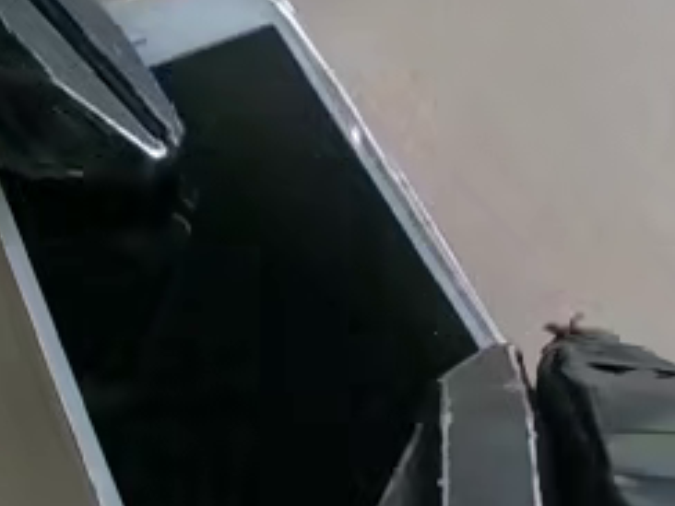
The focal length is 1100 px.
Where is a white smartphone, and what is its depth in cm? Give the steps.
Pixel: (244, 358)
Endpoints: (64, 411), (455, 264)
Size in pixels = √((455 - 64)² + (411 - 264)²) = 418 px
Physical size ≈ 5.8 cm
Depth = focal length · physical size / size in pixels = 1100 · 5.8 / 418 = 15.3 cm
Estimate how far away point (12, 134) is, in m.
0.156
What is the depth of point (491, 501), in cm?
7.1
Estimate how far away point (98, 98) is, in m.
0.154
